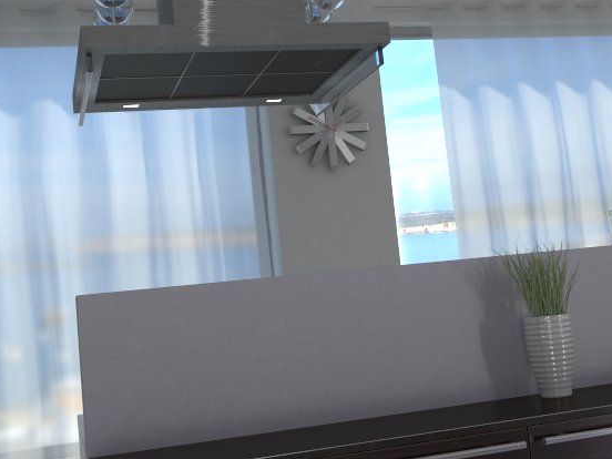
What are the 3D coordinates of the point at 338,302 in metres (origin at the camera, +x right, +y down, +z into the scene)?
(0.10, 0.22, 2.99)

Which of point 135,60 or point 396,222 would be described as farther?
point 396,222

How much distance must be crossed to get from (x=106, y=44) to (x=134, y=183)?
2882 millimetres

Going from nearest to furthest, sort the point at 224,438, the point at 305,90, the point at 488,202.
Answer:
the point at 224,438
the point at 305,90
the point at 488,202

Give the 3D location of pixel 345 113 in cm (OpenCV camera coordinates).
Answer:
(24, -72, 605)

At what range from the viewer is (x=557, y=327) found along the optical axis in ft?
9.67

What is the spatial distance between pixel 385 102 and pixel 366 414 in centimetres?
379

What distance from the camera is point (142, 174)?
5792 millimetres

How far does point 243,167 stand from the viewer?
596 cm

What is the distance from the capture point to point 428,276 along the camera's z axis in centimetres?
307

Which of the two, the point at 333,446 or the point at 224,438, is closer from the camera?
the point at 333,446

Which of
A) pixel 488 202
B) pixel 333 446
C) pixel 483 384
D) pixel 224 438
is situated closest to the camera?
pixel 333 446

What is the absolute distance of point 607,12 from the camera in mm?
6709

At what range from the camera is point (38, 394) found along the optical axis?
553 cm

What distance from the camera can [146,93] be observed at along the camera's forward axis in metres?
3.64

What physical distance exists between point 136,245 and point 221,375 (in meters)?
3.00

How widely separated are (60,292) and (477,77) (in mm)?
2986

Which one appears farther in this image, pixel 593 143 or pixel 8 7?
pixel 593 143

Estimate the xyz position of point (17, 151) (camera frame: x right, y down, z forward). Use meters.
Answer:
(-1.63, -0.45, 5.63)

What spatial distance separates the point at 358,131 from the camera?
611cm

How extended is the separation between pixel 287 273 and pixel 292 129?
2.86 ft

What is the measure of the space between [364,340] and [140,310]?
2.21 feet

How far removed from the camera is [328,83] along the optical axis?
146 inches
